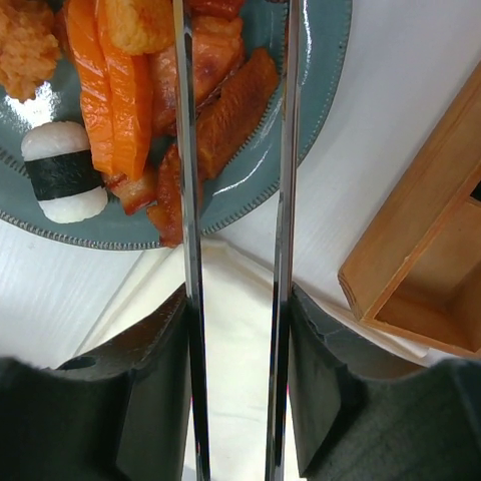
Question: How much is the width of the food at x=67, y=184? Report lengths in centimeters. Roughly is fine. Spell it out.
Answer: Three centimetres.

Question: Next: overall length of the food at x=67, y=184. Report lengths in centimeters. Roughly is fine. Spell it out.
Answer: Five centimetres.

